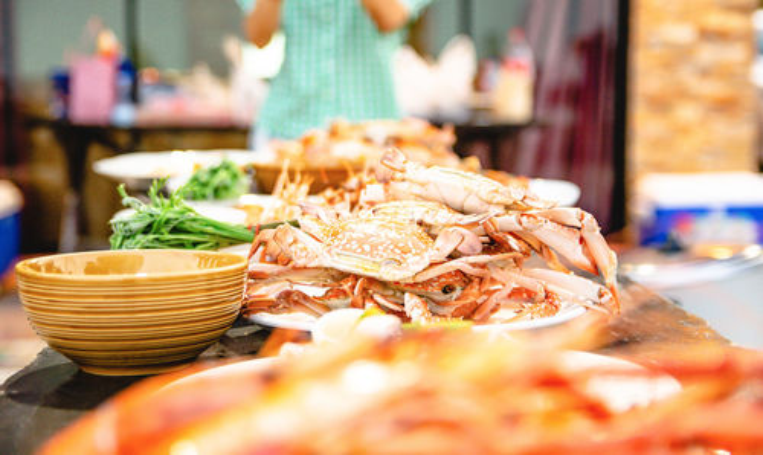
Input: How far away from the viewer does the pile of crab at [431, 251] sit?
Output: approx. 935 millimeters
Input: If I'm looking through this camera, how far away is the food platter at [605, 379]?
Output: approx. 601 millimeters
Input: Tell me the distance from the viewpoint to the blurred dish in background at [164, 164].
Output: approx. 1679 millimeters
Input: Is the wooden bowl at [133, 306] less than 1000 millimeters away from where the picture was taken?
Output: yep
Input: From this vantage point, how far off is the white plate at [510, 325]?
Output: approx. 867 millimeters
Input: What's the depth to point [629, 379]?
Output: approx. 612 millimeters
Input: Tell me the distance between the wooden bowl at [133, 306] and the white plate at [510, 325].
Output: approx. 273 millimeters
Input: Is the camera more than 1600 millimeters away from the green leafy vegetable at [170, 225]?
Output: nope
